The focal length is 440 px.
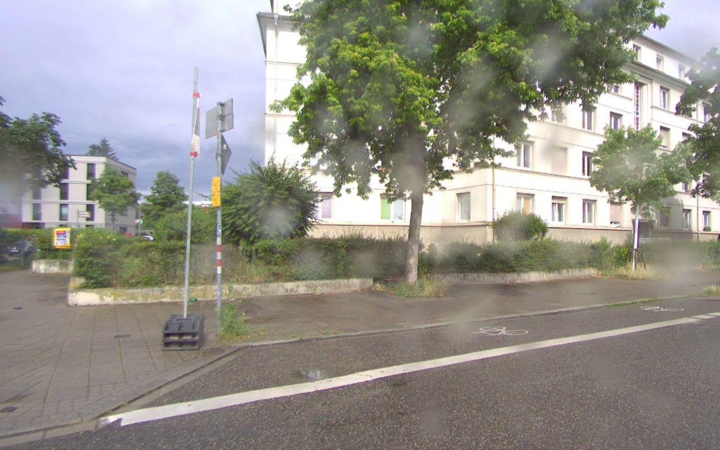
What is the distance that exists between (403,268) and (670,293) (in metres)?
7.18

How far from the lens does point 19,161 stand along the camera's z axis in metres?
17.8

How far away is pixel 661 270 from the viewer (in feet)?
55.4

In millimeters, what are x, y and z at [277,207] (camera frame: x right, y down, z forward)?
(-2683, -541, 14395)

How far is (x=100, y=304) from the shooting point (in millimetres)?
8591

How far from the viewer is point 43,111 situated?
60.9 ft

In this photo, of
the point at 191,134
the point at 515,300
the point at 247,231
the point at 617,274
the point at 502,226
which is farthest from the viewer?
the point at 502,226

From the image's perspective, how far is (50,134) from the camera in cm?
1802

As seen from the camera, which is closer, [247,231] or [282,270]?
[282,270]

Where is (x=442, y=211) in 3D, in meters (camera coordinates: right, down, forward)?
(5.11, -0.79, 26.95)

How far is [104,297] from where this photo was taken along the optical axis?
8.67m

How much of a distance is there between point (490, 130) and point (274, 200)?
7.43m

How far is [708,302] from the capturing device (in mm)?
9555

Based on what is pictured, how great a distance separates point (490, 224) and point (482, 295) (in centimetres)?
950

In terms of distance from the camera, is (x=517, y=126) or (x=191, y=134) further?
(x=517, y=126)

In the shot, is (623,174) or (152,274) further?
(623,174)

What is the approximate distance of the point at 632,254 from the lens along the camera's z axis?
54.6 ft

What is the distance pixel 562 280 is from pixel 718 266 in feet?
40.0

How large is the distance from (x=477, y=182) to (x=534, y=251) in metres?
9.81

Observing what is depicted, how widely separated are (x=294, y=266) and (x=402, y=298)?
8.96 ft

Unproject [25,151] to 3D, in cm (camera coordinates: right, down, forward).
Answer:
(-1318, -279, 1778)

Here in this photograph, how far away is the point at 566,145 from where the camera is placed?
27549mm

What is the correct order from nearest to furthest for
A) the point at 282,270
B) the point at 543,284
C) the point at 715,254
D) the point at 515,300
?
the point at 515,300 < the point at 282,270 < the point at 543,284 < the point at 715,254
